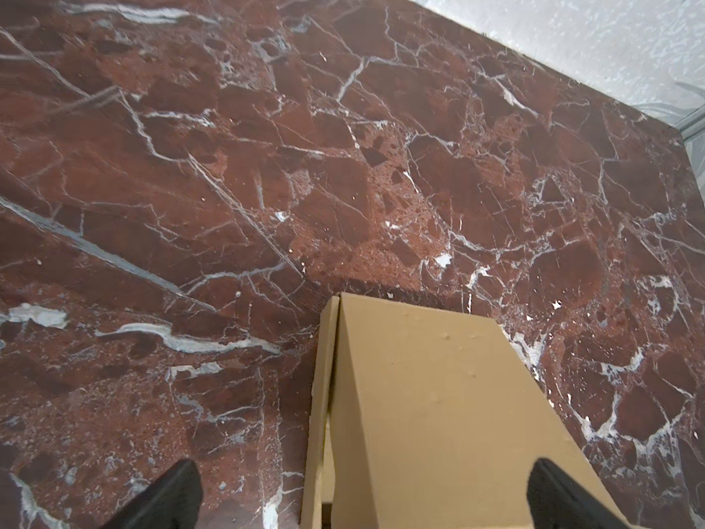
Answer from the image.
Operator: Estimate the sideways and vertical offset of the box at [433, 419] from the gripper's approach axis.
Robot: right: 4.1 cm, down: 6.0 cm
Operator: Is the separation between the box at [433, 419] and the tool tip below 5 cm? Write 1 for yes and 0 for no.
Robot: 0
